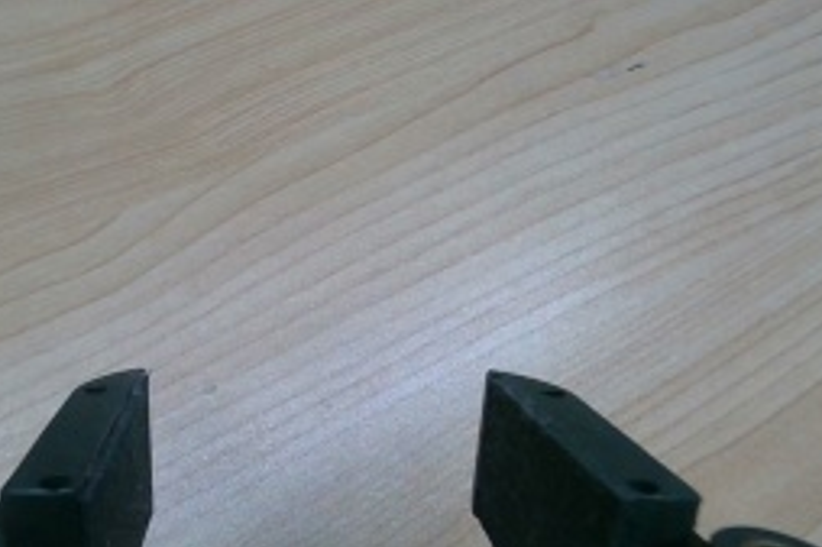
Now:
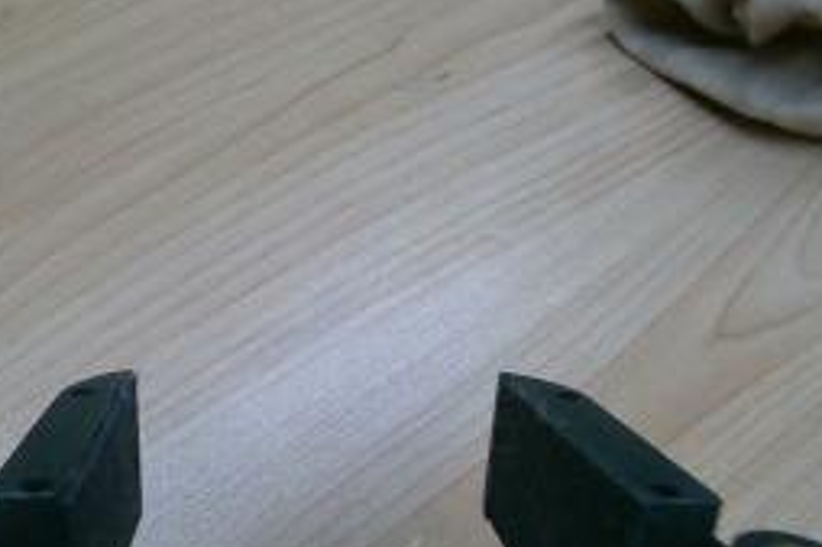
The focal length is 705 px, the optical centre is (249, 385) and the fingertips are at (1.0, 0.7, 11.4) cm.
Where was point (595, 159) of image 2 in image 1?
[805, 163]
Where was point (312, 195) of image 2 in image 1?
[505, 177]
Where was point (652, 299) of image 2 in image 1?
out of view
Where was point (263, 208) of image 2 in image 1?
[454, 186]
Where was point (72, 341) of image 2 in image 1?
[263, 300]
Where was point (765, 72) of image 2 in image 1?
out of view
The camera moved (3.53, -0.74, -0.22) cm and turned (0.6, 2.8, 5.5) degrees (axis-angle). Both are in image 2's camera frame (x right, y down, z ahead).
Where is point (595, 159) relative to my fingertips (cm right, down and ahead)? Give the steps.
Match in image 1: (805, 163)
Lens distortion: small
Without the rotation = (805, 163) rotated by (-0.6, -2.8, -5.5) degrees = (727, 130)
Disparity in x = 727 − 595 = 132 px
Pixels from centre = 727 − 249 = 478 px
Depth = (focal length × move right − pixels from centre × move ahead) / disparity = (705 × 3.53 − 478 × (-0.22)) / 132 = (2488.65 − (-105.16)) / 132 = 2593.81 / 132 = 19.7 cm
Right of the camera ≈ 9.8 cm
Down from the camera ≈ -6.4 cm
Offset = (right, down, depth) − fingertips = (9.8, -6.4, 19.7) − (1.0, 0.7, 11.4) = (8.8, -7.1, 8.3) cm
Is that point where the fingertips would close? no
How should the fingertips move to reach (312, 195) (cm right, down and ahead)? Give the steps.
Match in image 1: (505, 177)
Lens distortion: small
Without the rotation = (505, 177) rotated by (-0.6, -2.8, -5.5) degrees = (446, 167)
Disparity in x = 446 − 312 = 134 px
Pixels from centre = 446 − 249 = 197 px
Depth = (focal length × move right − pixels from centre × move ahead) / disparity = (705 × 3.53 − 197 × (-0.22)) / 134 = (2488.65 − (-43.34)) / 134 = 2531.99 / 134 = 18.9 cm
Right of the camera = (x − centre x) × depth / focal length = (312 − 249) × 18.9 / 705 = 1.7 cm
Down from the camera = (y − centre y) × depth / focal length = (195 − 385) × 18.9 / 705 = -5.1 cm
Offset = (right, down, depth) − fingertips = (1.7, -5.1, 18.9) − (1.0, 0.7, 11.4) = (0.7, -5.8, 7.5) cm
Is that point where the fingertips would close? no
